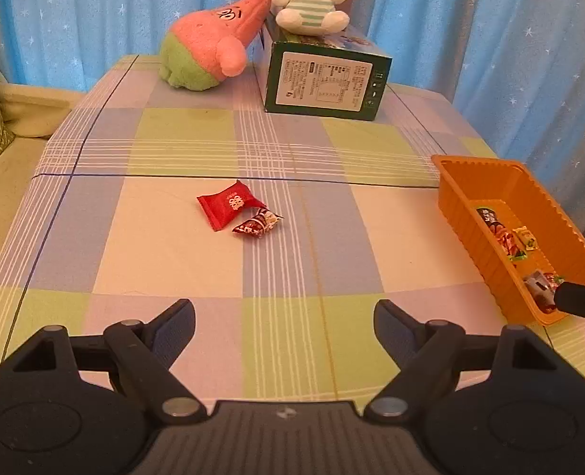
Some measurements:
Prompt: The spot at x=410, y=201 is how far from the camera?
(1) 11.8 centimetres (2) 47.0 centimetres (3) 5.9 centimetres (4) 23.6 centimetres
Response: 2

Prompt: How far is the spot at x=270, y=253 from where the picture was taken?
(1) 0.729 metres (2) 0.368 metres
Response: 2

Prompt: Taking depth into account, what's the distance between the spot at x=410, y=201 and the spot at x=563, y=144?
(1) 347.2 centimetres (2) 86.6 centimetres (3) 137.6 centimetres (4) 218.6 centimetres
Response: 2

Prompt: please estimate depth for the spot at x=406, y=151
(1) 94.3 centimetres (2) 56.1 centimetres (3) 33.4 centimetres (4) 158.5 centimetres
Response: 2

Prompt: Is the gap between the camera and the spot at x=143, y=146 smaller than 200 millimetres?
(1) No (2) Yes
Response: 1

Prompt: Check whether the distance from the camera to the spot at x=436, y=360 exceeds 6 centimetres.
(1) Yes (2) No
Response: 1

